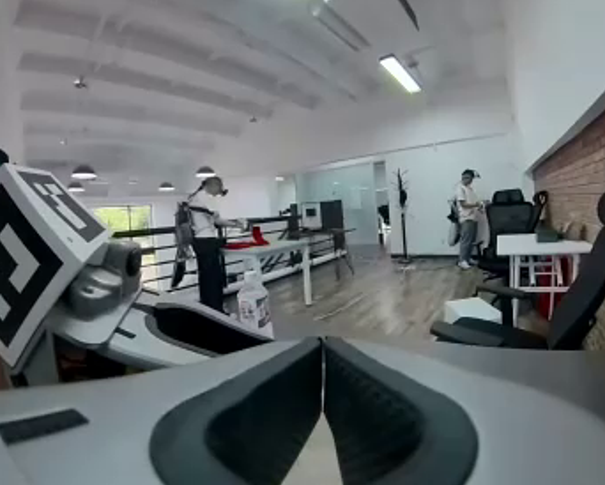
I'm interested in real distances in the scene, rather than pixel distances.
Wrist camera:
Q: What's the spatial distance between pixel (565, 254) and pixel (174, 82)?
A: Estimated: 5.65 m.
Q: Estimate depth: pixel (565, 254).
A: Somewhere near 1.12 m.
Q: camera to pixel (174, 82) distance pls
A: Roughly 4.06 m.
Q: Checking: how far is pixel (268, 100) from my camera right now?
A: Roughly 5.14 m from the viewpoint.
Q: how much deeper in the frame is pixel (306, 115) than pixel (260, 315)
A: It's 5.01 m farther away.
